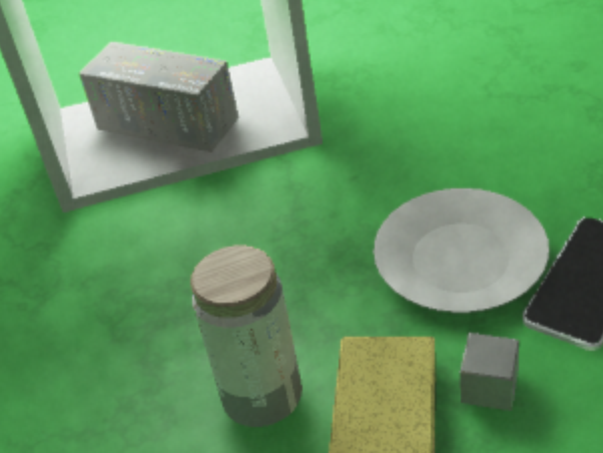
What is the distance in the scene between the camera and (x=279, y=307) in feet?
2.23

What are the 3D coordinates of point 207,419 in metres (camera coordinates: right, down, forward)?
(-0.072, 0.150, 0.760)

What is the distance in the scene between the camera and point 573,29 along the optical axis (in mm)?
1096

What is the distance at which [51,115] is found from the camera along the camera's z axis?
962mm

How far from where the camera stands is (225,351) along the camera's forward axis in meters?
0.68

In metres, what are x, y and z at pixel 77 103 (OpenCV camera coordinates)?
(-0.253, -0.140, 1.105)

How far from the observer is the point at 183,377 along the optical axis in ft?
2.60

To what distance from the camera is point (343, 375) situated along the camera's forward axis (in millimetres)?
733

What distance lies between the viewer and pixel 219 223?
0.93 m

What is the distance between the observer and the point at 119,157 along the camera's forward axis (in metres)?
1.00

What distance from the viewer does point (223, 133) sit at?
3.271ft

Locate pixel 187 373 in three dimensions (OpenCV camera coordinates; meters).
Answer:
(-0.092, 0.120, 0.796)
